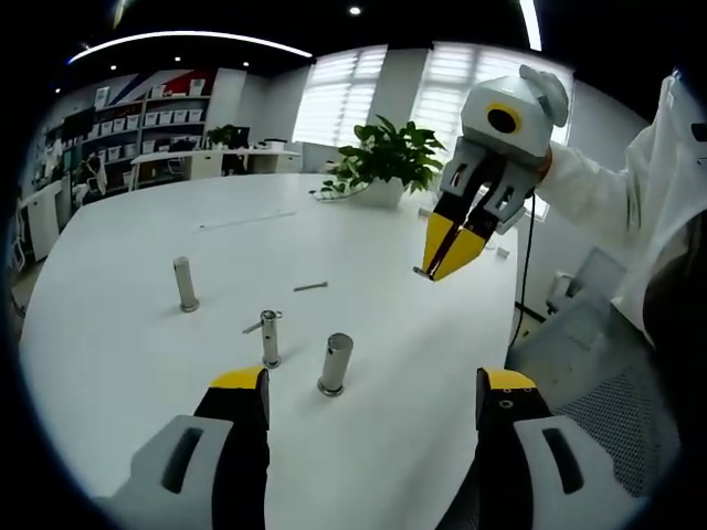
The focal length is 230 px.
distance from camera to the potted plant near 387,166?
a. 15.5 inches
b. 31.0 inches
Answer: b
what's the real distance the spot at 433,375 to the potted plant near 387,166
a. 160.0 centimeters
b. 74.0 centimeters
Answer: b
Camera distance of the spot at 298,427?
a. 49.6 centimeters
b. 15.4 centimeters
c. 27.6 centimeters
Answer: b
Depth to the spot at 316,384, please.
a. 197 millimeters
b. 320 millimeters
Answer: a
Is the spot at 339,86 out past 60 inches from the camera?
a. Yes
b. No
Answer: a
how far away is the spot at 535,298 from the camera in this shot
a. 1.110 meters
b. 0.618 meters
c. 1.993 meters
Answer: c
